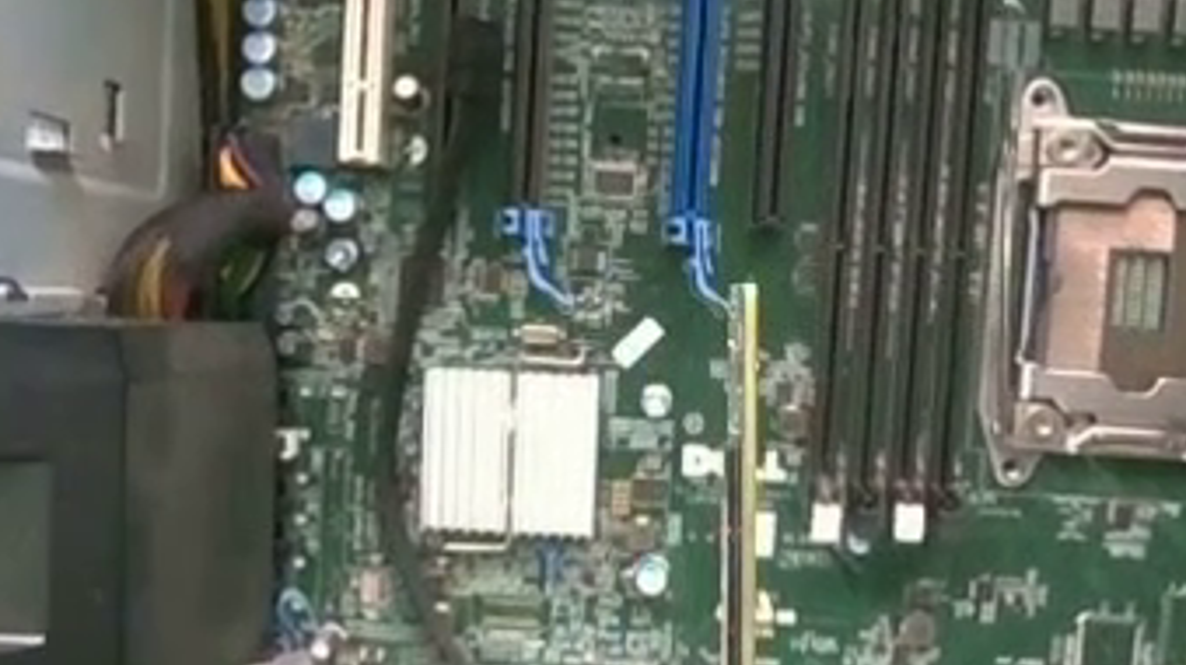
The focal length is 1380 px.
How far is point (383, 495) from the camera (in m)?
0.35
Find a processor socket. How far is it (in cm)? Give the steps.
Position in the image: (1138, 302)
Edge pixels: (1127, 456), (1146, 127)
Span in the image = √((1146 − 1127)² + (456 − 127)²) = 330 px
True span ≈ 8.3 cm
Distance = focal length × true span / span in the image = 1380 × 8.3 / 330 = 34.7 cm
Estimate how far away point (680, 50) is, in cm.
34.3
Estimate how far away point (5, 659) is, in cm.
22.5
